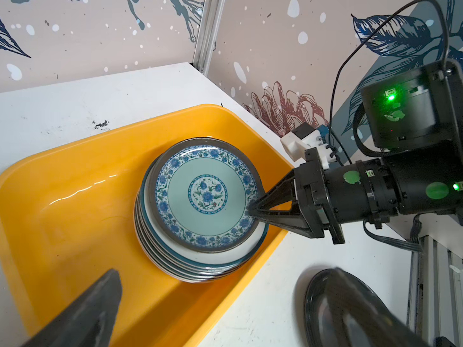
(1) How far is the blue-green patterned plate at pixel (x=204, y=194) laterally from where the fingertips are? No need to be exact. Write numbers in words.
Solution: Left one inch
(2) Still short of the blue-green patterned plate at pixel (x=204, y=194) after the jaws advance 4.3 inches straight ahead?
Solution: Yes
